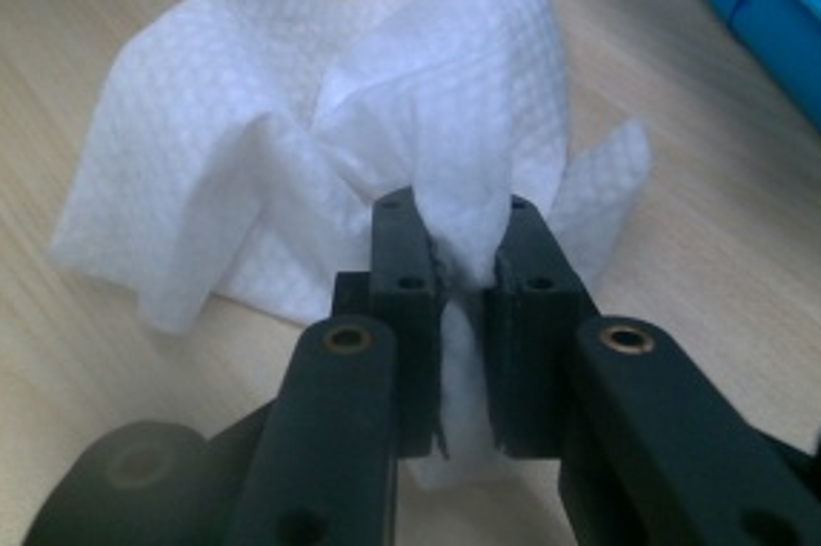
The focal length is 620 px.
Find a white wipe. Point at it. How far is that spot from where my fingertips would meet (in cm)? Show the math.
Where the fingertips would meet: at (443, 238), depth ~ 11.2 cm
White wipe: at (296, 101), depth ~ 10.1 cm
Forward = object depth - fingertip depth = 10.1 - 11.2 = -1.1 cm
Right of the fingertips ~ -2.5 cm
Down from the fingertips ~ -2.3 cm
Total distance = sqrt(forward**2 + right**2 + down**2) = sqrt((-1.1)**2 + (-2.5)**2 + (-2.3)**2) = 3.6 cm
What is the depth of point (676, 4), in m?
0.14
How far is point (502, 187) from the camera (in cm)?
8.5
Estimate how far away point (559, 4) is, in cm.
14.8
